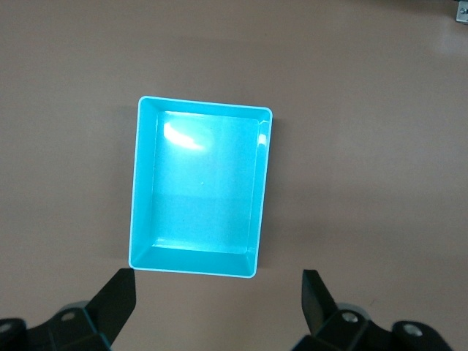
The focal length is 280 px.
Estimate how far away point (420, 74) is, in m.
0.619
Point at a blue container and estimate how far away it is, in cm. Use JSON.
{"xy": [199, 187], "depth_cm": 62.2}
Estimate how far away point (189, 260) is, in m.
0.582
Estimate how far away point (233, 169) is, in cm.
62.2
